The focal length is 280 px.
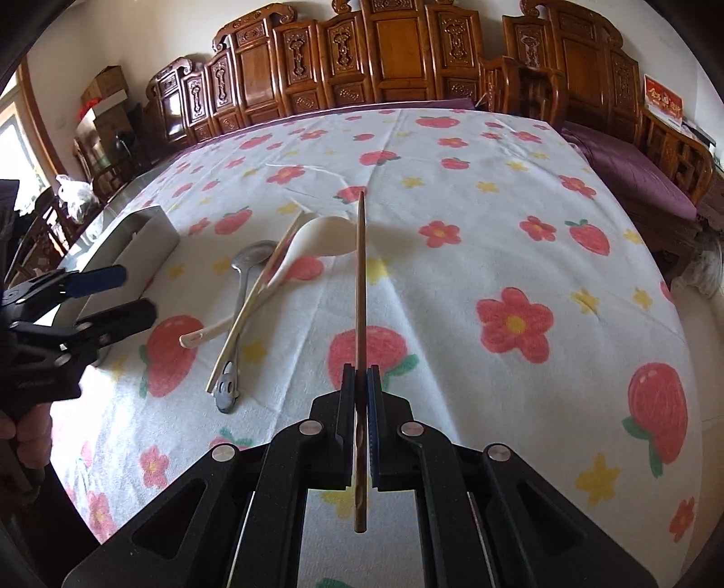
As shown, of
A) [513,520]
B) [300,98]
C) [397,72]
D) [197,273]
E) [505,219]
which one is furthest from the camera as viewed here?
[300,98]

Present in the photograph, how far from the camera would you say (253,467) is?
6.8 centimetres

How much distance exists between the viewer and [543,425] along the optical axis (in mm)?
119

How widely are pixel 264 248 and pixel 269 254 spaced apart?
13 mm

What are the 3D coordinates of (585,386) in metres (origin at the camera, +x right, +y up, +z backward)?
(0.138, -0.050, -0.123)

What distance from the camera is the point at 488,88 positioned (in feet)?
2.173

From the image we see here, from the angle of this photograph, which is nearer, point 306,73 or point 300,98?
point 306,73

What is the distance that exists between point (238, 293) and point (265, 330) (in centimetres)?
5.3

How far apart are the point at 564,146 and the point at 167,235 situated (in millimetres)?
617

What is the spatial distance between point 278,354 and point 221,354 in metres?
0.045

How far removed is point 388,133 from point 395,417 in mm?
439

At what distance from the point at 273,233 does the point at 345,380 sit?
19.8cm

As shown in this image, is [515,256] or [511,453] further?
[515,256]

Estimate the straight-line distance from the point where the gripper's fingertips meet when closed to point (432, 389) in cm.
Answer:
4.4

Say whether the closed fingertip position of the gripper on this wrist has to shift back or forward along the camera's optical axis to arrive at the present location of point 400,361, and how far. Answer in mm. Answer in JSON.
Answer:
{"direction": "forward", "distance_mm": 30}

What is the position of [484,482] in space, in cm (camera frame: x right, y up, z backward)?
(3.5, -5.0, -6.1)

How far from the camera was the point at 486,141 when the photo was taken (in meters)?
0.336

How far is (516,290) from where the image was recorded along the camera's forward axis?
0.572ft

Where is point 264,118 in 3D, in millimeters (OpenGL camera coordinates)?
(-487, 952, -1129)

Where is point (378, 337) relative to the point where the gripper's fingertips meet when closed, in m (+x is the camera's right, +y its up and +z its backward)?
(0.010, 0.017, -0.043)

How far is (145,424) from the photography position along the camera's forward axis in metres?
0.154

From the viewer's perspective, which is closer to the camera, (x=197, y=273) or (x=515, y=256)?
(x=515, y=256)

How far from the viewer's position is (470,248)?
0.674 ft

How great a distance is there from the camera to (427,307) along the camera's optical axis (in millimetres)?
179

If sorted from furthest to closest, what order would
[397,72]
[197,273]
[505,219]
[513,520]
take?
1. [397,72]
2. [197,273]
3. [505,219]
4. [513,520]

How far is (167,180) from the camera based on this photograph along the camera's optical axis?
1.728 feet

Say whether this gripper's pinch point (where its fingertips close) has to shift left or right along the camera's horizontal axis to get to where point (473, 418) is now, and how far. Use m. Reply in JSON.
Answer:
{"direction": "right", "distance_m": 0.059}
